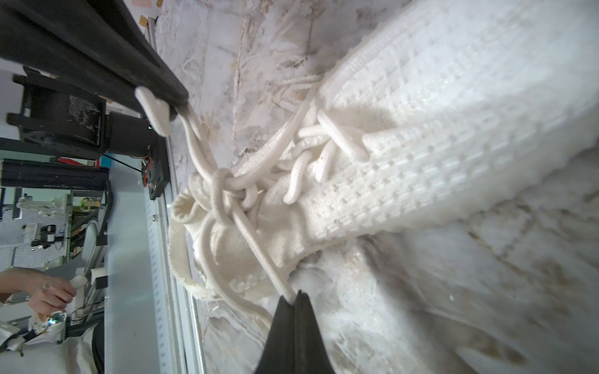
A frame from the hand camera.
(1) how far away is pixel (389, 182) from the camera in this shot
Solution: ~7.6 cm
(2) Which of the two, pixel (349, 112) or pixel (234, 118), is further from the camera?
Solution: Pixel (234, 118)
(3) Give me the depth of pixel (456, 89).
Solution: ~7.2 cm
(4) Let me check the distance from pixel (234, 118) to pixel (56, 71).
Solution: ~15.6 cm
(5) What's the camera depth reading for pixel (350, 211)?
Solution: ~8.5 cm
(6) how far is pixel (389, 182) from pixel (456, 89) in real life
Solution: ~3.7 cm
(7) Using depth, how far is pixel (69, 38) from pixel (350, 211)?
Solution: ~10.5 cm
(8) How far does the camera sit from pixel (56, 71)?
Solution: ~6.6 cm
